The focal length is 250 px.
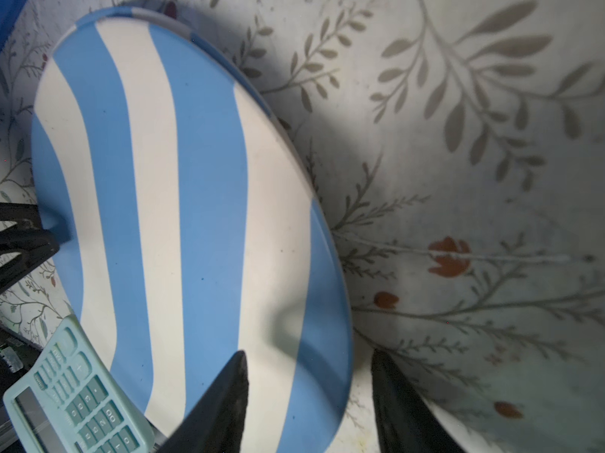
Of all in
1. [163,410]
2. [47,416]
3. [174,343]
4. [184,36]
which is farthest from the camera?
[47,416]

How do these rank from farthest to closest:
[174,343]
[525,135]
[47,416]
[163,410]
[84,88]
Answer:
[47,416], [163,410], [174,343], [84,88], [525,135]

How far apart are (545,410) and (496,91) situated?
0.086m

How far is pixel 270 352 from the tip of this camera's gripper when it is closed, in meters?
0.019

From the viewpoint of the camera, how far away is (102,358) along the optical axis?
0.185 meters

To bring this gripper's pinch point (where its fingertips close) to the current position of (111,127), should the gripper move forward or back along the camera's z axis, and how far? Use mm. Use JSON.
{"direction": "forward", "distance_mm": 19}

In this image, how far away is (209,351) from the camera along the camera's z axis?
0.418ft

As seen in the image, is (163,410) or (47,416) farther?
(47,416)

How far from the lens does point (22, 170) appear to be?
0.200 meters

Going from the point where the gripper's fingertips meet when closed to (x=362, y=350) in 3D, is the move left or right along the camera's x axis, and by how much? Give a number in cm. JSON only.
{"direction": "right", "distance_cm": 2.1}

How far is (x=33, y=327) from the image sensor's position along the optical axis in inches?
12.05

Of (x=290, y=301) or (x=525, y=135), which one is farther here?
(x=290, y=301)

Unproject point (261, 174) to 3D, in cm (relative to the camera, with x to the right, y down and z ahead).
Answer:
(-1.3, -1.6, 8.4)

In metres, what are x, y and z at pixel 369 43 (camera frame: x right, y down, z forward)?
(0.019, -0.047, 0.068)

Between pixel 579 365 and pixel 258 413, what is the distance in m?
0.118

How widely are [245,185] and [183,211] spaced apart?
1.40 inches

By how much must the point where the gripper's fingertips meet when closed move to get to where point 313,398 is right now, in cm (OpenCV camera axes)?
(0.2, 1.4, 0.4)

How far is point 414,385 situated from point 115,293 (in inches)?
6.59

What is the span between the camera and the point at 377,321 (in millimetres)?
91

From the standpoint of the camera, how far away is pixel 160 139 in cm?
10.2

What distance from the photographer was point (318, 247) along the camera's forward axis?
8.1cm

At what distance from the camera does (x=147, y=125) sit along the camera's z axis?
0.338ft

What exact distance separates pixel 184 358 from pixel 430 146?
14.9cm

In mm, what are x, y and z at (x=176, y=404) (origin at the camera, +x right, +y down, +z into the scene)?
(-75, 100, 157)

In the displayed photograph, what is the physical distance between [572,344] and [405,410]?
0.048 meters

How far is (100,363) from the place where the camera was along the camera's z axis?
0.204m

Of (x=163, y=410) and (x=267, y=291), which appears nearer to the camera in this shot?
(x=267, y=291)
